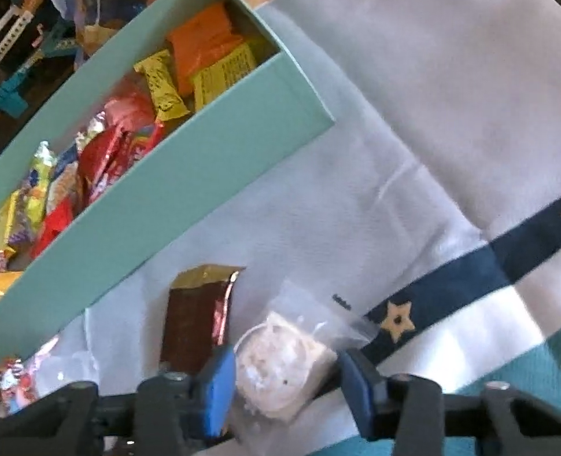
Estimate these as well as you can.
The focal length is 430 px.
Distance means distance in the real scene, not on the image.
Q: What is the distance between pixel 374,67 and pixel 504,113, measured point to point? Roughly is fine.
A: 89 millimeters.
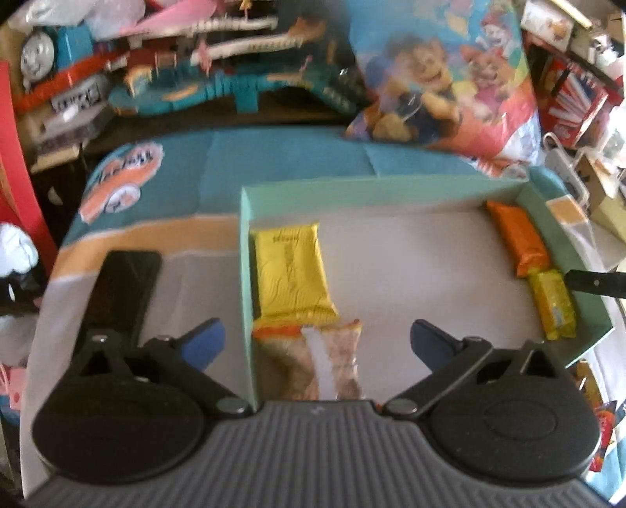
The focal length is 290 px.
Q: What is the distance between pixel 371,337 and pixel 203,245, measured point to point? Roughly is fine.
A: 192 millimeters.
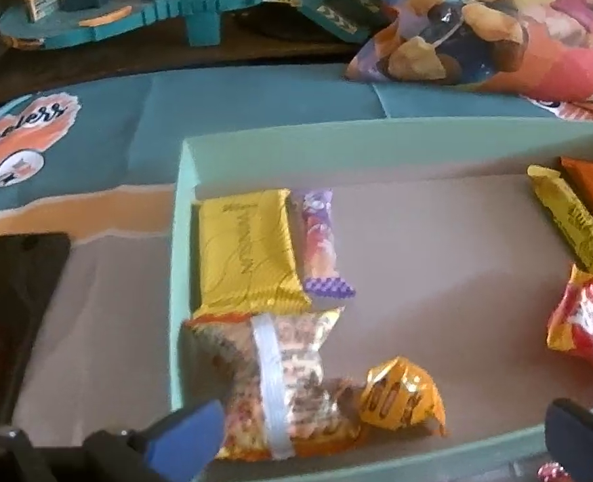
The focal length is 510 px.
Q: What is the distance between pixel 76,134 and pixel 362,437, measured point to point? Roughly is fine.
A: 395 millimeters.
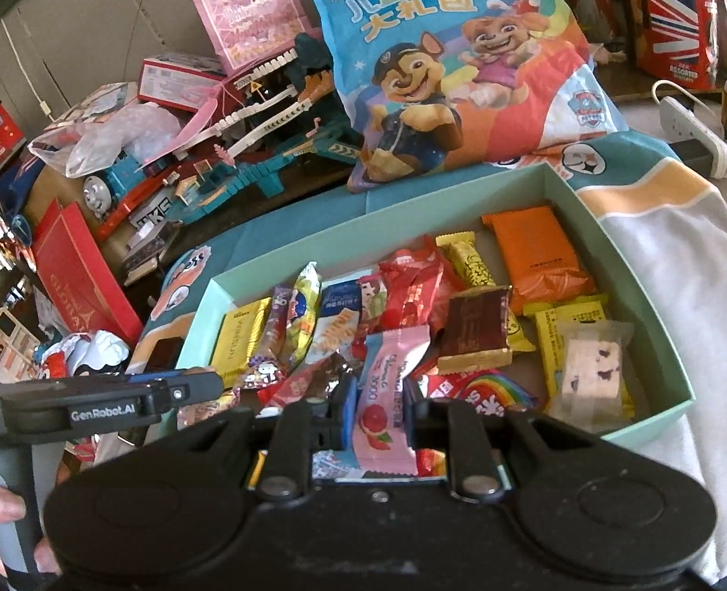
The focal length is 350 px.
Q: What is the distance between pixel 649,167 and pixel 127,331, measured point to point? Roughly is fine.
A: 990 millimeters.
